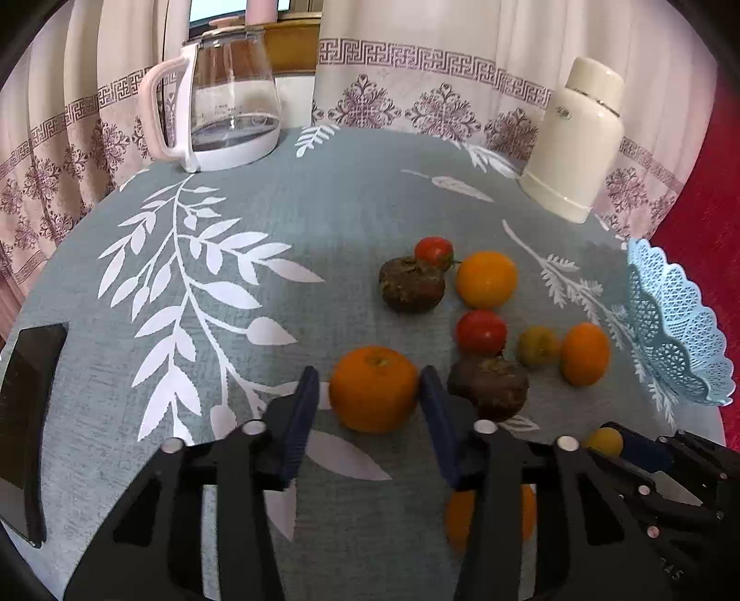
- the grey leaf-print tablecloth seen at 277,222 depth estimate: 219mm.
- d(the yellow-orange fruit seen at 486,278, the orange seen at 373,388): 103mm.
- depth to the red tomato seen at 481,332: 143mm.
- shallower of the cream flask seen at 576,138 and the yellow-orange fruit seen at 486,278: The yellow-orange fruit.
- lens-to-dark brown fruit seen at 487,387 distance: 114mm.
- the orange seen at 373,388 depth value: 107mm.
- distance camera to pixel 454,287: 192mm.
